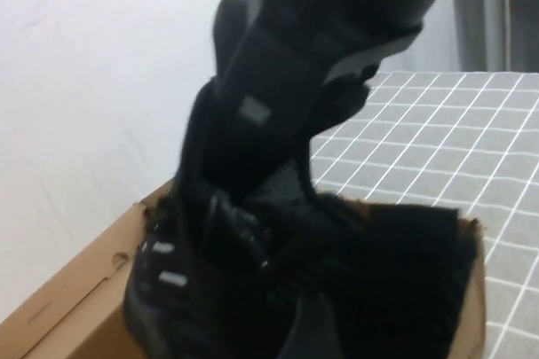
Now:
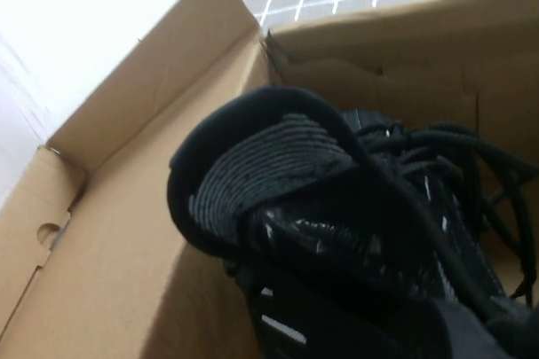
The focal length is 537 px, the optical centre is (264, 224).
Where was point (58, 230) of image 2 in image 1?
[126, 258]
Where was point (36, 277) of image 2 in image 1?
[102, 284]
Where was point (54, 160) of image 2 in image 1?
[140, 214]
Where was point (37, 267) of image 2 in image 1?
[105, 278]
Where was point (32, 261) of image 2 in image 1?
[103, 273]
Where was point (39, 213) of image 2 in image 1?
[119, 245]
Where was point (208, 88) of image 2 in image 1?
hidden
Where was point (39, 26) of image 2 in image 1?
[161, 129]
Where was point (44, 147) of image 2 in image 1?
[138, 205]
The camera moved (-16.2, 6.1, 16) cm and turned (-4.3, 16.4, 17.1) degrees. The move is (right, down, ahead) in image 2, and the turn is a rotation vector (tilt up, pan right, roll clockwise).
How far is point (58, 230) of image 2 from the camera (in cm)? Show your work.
Match in image 1: (126, 258)
Lens distortion: small
Without the rotation = (126, 258) rotated by (4.3, -16.4, -17.1) degrees = (-40, 288)
Parallax in x = -40 − 58 = -98 px
Pixels from centre = -40 − 264 = -304 px
Depth = (focal length × move right − pixels from centre × move ahead) / parallax = (537 × (-16.2) − (-304) × 16) / (-98) = (-8699.4 − (-4864)) / (-98) = -3835.4 / (-98) = 39.1 cm
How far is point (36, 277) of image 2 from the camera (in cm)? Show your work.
Match in image 1: (102, 284)
Lens distortion: small
Without the rotation = (102, 284) rotated by (4.3, -16.4, -17.1) degrees = (-58, 324)
Parallax in x = -58 − 36 = -94 px
Pixels from centre = -58 − 264 = -322 px
Depth = (focal length × move right − pixels from centre × move ahead) / parallax = (537 × (-16.2) − (-322) × 16) / (-94) = (-8699.4 − (-5152)) / (-94) = -3547.4 / (-94) = 37.7 cm
